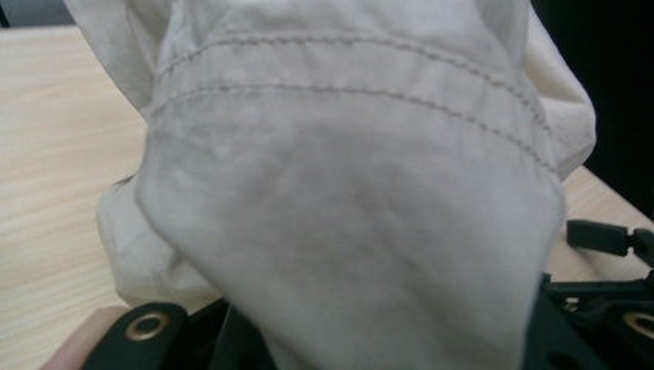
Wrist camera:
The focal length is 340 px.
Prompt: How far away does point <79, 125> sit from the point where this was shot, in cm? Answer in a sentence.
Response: Point <79, 125> has a depth from the camera of 26.7 cm.

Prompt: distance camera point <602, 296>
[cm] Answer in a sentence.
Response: From the lens, point <602, 296> is about 19.1 cm away.

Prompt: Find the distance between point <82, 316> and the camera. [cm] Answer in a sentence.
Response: Point <82, 316> sits 18.5 cm from the camera.

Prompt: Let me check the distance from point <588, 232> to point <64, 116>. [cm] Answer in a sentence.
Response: distance from point <588, 232> to point <64, 116> is roughly 43.7 cm

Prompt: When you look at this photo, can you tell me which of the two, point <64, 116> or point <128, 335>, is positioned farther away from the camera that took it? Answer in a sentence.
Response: Of point <64, 116> and point <128, 335>, the one sitting further away is point <64, 116>.

